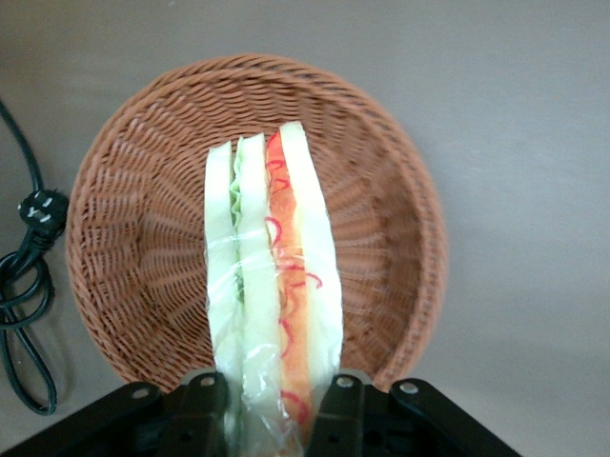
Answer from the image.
camera range to the point at (91, 161) (inches) = 11
camera range to the point at (544, 128) (inches) = 11
camera range to the point at (531, 360) (inches) = 12
camera range to the point at (357, 35) (inches) = 12
camera range to the point at (104, 74) (inches) = 13
